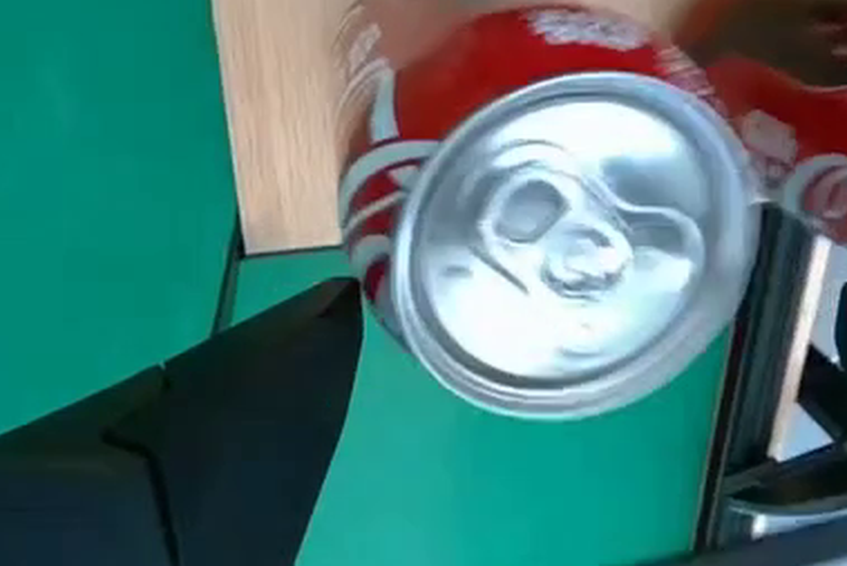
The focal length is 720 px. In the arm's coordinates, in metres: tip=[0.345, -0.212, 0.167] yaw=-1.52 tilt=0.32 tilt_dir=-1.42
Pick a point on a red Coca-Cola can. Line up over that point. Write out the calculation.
Red Coca-Cola can: at (573, 238)
Spot straight below the gripper: (603, 307)
Offset right in the image ≈ -0.005 m
Offset up in the image ≈ 0.012 m
Image right, in the arm's axes = (cos(yaw), sin(yaw)) = (cos(-1.52), sin(-1.52)) = (0.051, -0.999)
Image up, in the arm's axes = (-sin(yaw), cos(yaw)) = (0.999, 0.051)
Move = offset right × image right + offset up × image up = -0.005 × (0.051, -0.999) + 0.012 × (0.999, 0.051) = (0.012, 0.006) m
Goal = tip + move = (0.345, -0.212) + (0.012, 0.006) = (0.357, -0.206) m
Length of the move = √(0.012² + 0.006²) = 0.013 m
Lined up before moving (within 0.02 m)? 0.013 < 0.02, so yes
